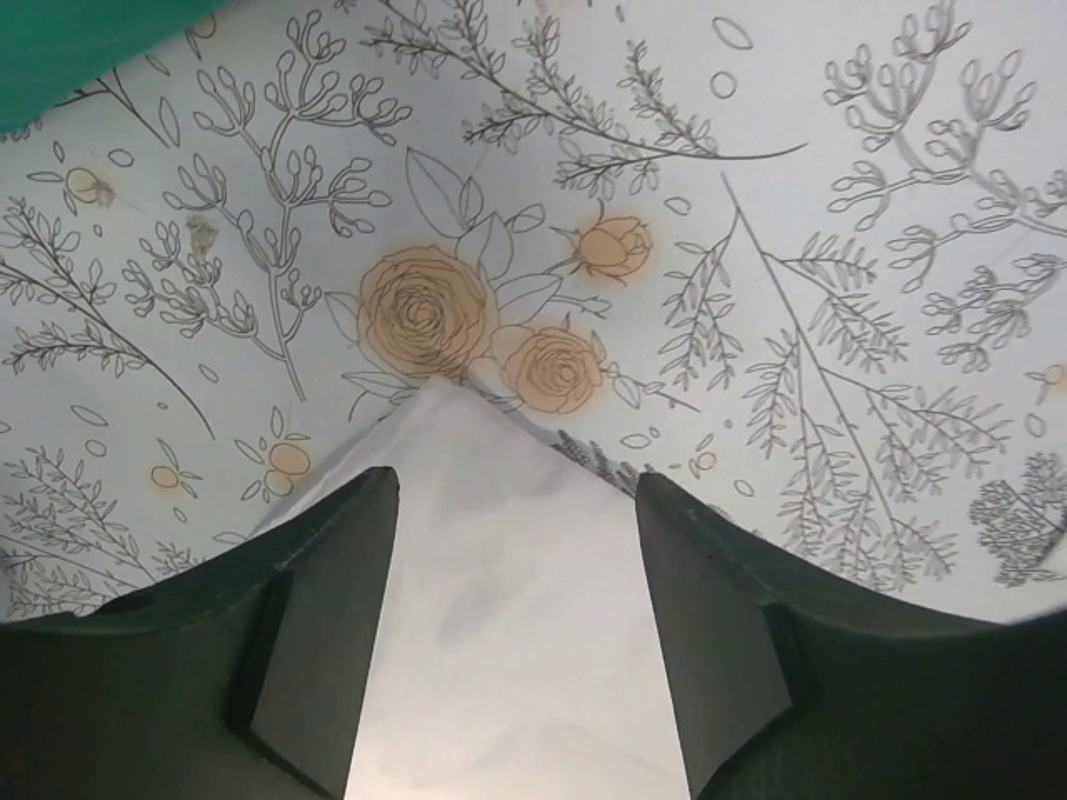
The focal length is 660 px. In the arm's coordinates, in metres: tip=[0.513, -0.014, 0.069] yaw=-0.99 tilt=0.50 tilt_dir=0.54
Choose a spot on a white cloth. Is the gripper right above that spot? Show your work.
White cloth: pixel (517, 687)
Spot straight below the gripper: (513, 401)
Gap right in the picture ≈ 0.001 m
Gap up in the picture ≈ -0.117 m
Picture right, in the arm's axes = (cos(yaw), sin(yaw)) = (cos(-0.99), sin(-0.99)) = (0.549, -0.836)
Picture up, in the arm's axes = (-sin(yaw), cos(yaw)) = (0.836, 0.549)
Move = gap right × picture right + gap up × picture up = 0.001 × (0.549, -0.836) + (-0.117) × (0.836, 0.549) = (-0.097, -0.065) m
New position = tip + move = (0.513, -0.014) + (-0.097, -0.065) = (0.416, -0.079) m
Length of the move = √((-0.097)² + (-0.065)²) = 0.117 m
Lined up (within 0.02 m)? 0.117 ≥ 0.02, so no
